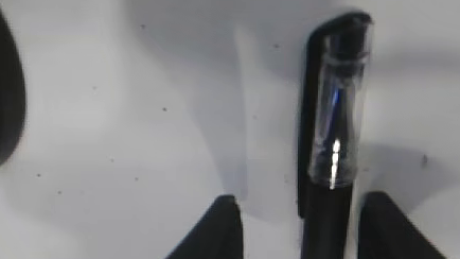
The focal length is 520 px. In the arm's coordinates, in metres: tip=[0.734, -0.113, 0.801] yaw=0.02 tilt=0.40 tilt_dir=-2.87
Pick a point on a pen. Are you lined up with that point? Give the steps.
Pen: pixel (333, 141)
Where the gripper would land: (298, 208)
Error right in the image ≈ 0.008 m
Error up in the image ≈ 0.024 m
Image right, in the arm's axes = (cos(yaw), sin(yaw)) = (cos(0.02), sin(0.02)) = (1.000, 0.020)
Image up, in the arm's axes = (-sin(yaw), cos(yaw)) = (-0.020, 1.000)
Move = error right · image right + error up · image up = 0.008 · (1.000, 0.020) + 0.024 · (-0.020, 1.000) = (0.008, 0.024) m
Target = tip + move = (0.734, -0.113) + (0.008, 0.024) = (0.742, -0.089) m
Length of the move = √(0.008² + 0.024²) = 0.025 m
Lined up (within 0.02 m)? 0.025 ≥ 0.02, so no
